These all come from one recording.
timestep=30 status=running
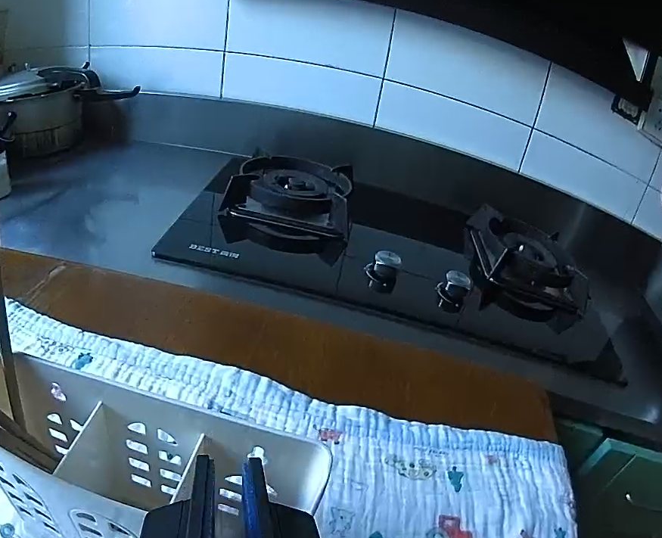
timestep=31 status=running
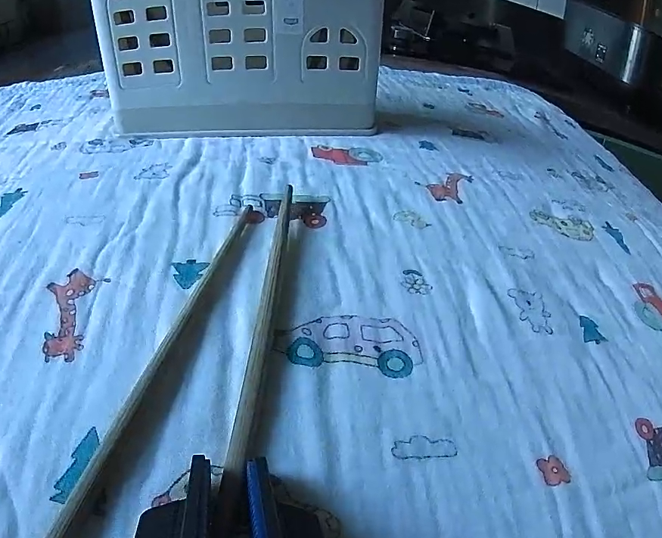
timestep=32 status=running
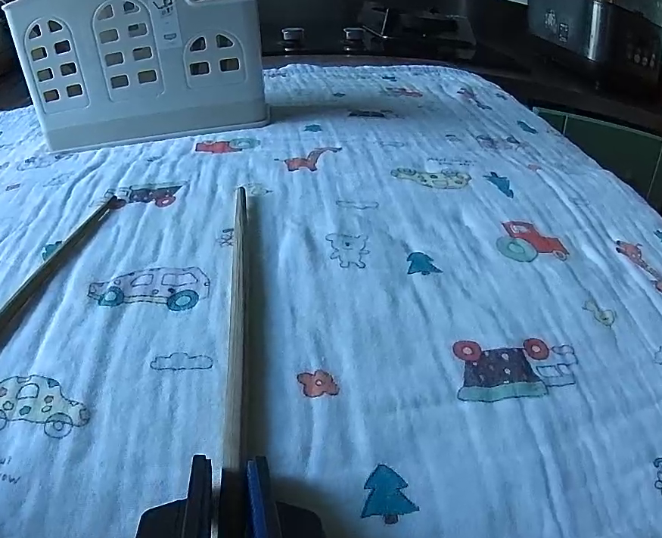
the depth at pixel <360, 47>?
76.6 centimeters
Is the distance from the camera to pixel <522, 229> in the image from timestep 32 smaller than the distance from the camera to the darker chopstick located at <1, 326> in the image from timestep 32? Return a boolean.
False
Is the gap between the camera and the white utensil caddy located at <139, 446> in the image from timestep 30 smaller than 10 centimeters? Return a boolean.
False
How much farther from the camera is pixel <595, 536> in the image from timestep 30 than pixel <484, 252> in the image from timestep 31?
43.9 centimeters
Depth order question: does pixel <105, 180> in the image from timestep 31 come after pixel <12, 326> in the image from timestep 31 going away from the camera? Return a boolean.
True
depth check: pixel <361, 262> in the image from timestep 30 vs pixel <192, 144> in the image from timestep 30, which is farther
Pixel <192, 144> in the image from timestep 30
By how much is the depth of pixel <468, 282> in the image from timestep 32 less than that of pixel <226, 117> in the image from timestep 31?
10.6 centimeters
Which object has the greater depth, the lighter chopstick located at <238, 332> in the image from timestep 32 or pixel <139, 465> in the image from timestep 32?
The lighter chopstick located at <238, 332> in the image from timestep 32
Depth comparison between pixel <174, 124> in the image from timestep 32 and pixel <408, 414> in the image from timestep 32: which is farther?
Pixel <174, 124> in the image from timestep 32
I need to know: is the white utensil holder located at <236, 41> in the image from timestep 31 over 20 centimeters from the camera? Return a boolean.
True
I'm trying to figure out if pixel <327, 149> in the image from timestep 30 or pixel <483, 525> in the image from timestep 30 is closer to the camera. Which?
Pixel <483, 525> in the image from timestep 30
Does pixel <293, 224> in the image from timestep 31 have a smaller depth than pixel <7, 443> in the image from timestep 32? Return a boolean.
False
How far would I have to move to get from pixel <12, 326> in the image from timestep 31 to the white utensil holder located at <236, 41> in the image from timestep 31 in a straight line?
21.9 centimeters
